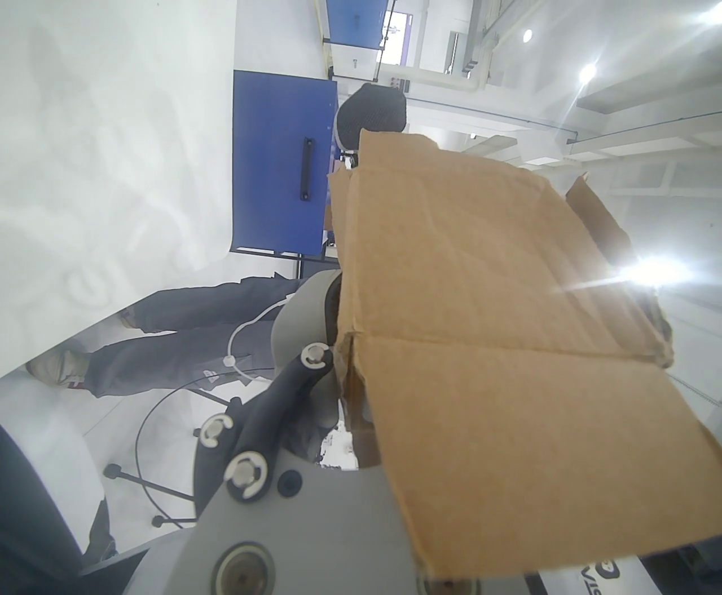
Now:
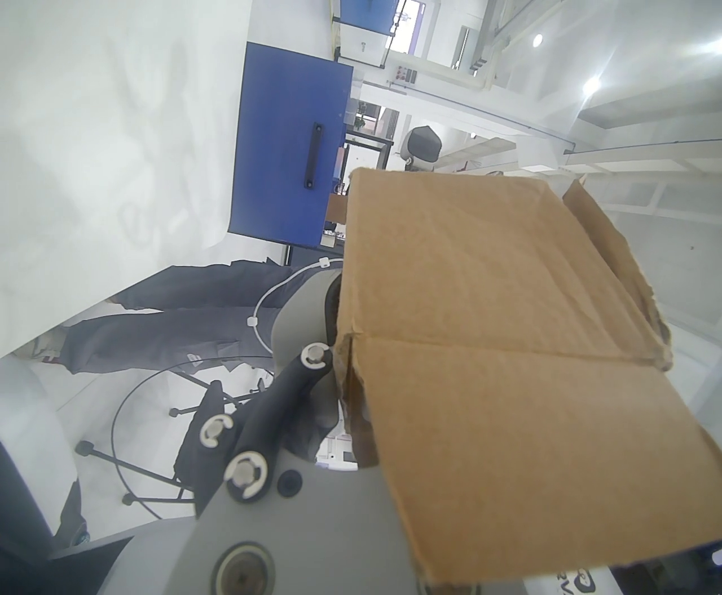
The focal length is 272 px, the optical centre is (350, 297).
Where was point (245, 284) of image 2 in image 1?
[255, 299]
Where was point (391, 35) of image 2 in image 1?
[381, 48]
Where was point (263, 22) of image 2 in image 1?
[253, 51]
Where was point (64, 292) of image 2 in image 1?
[73, 306]
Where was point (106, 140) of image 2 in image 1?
[105, 168]
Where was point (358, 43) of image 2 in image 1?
[350, 60]
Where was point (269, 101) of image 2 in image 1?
[260, 122]
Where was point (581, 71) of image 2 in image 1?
[575, 60]
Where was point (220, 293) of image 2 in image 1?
[231, 310]
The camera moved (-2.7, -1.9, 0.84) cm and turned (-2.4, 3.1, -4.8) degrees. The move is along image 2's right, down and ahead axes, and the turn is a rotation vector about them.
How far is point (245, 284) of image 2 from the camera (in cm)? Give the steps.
In image 1: (255, 299)
Lens distortion: small
Without the rotation = (255, 299) rotated by (2.4, -3.1, 4.8) degrees = (239, 279)
Disparity in x = 239 − 245 = -6 px, too small to triangulate
Estimated depth ≈ 98.3 cm
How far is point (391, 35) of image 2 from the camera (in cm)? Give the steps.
In image 1: (381, 48)
Lens distortion: too large to triangulate
Estimated depth ≈ 411.9 cm
